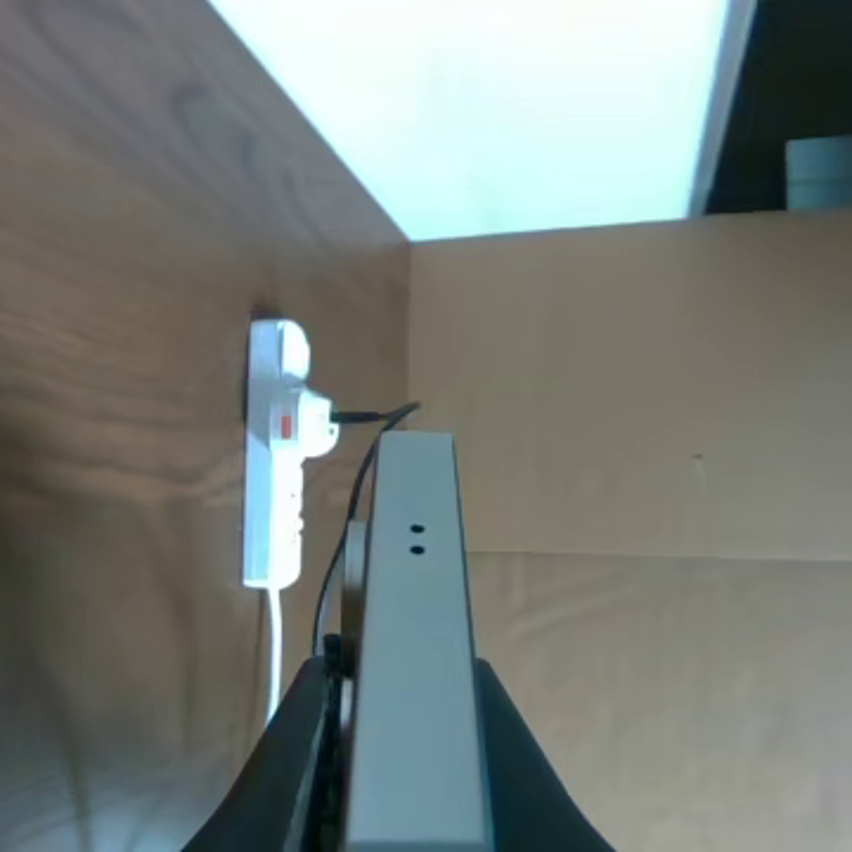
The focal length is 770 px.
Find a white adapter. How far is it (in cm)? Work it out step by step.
Location: (292, 429)
Endpoints: (287, 586), (294, 323)
Apparent size = √((294 - 287)² + (586 - 323)²) = 263 px
Real size ≈ 20.7 cm
Depth = focal length × real size / apparent size = 770 × 20.7 / 263 = 60.6 cm
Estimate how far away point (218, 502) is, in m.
0.550
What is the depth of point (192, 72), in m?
0.519
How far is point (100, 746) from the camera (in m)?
0.422
